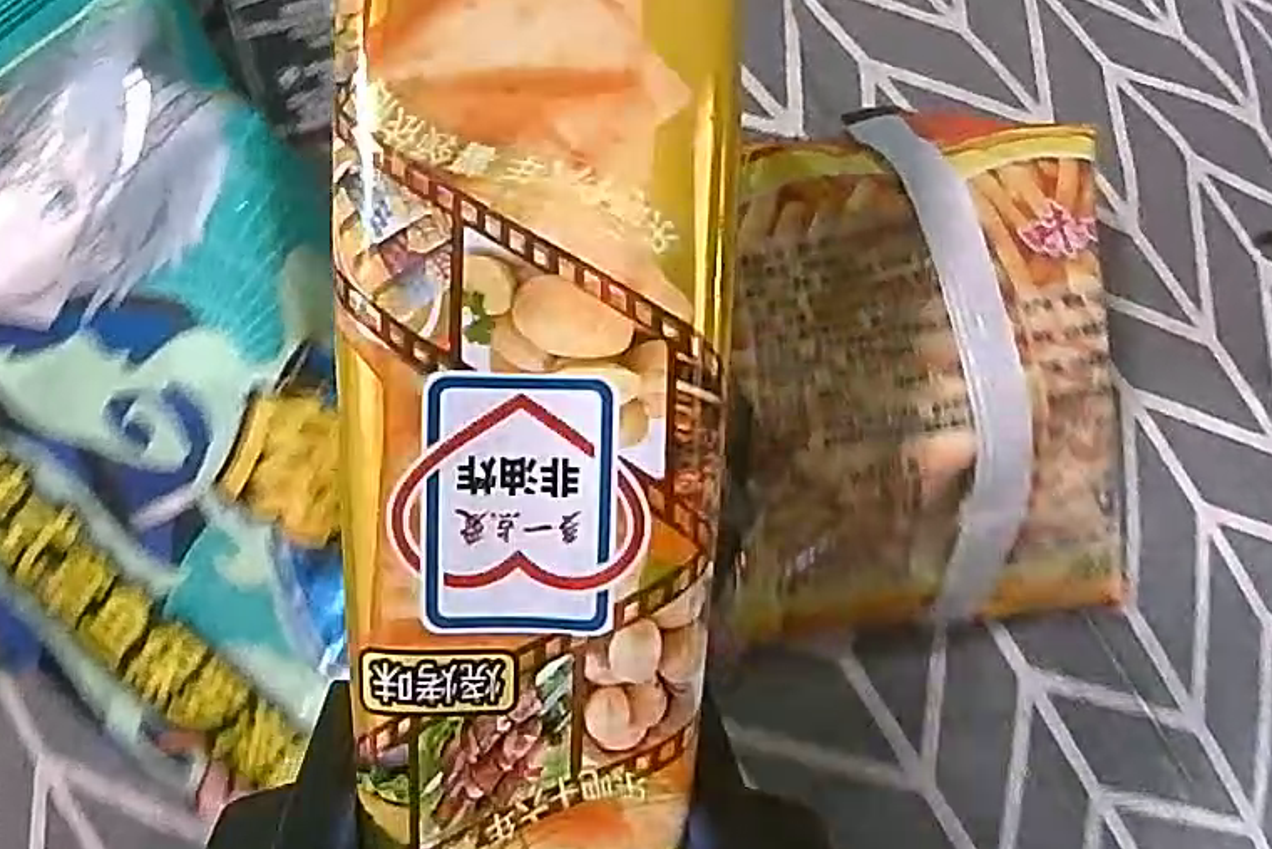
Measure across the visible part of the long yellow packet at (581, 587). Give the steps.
Physical size ≈ 3.4 cm
Edges: (347, 587), (708, 587)
Size in the image = 708 − 347 = 361 px
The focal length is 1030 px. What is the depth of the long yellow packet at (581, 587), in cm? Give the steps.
Depth = focal length × physical size ÷ size in the image = 1030 × 3.4 ÷ 361 = 9.7 cm
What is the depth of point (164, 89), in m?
0.144
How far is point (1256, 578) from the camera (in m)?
0.169
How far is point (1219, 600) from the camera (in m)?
0.168
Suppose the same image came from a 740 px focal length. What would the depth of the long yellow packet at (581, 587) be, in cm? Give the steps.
Depth = focal length × physical size ÷ size in the image = 740 × 3.4 ÷ 361 = 7.0 cm
